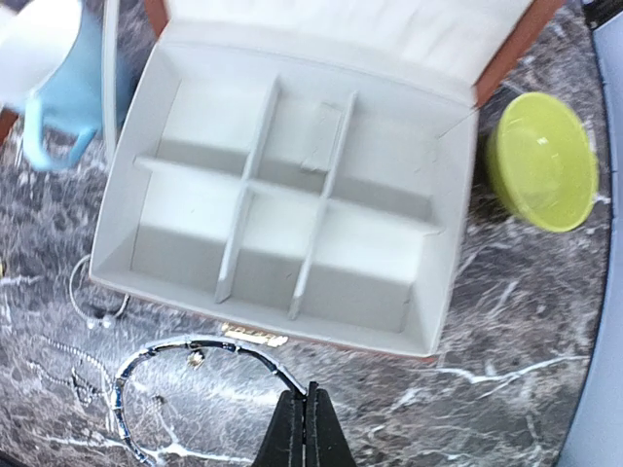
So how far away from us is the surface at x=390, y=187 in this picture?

24.7 cm

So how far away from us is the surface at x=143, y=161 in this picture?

20.8 cm

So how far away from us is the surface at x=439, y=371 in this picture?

25.0 cm

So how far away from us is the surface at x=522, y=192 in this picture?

24.7 cm

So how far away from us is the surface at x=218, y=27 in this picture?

19.0 cm

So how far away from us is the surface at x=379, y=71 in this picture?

19.2 cm

